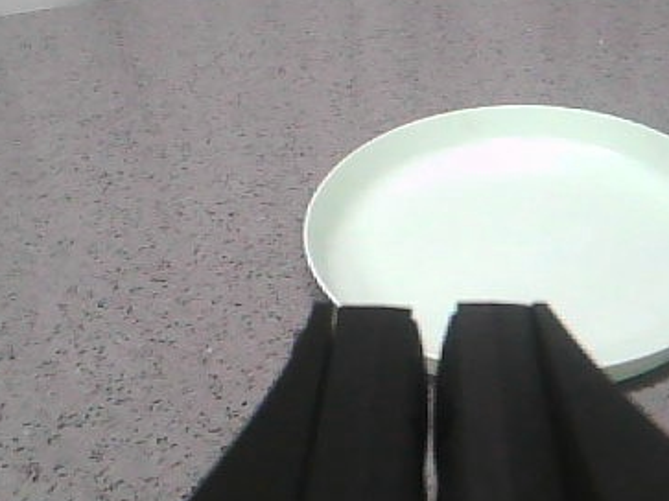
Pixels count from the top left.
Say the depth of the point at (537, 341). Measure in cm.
Maybe 10.6 cm.

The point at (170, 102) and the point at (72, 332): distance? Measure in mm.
The distance is about 191 mm.

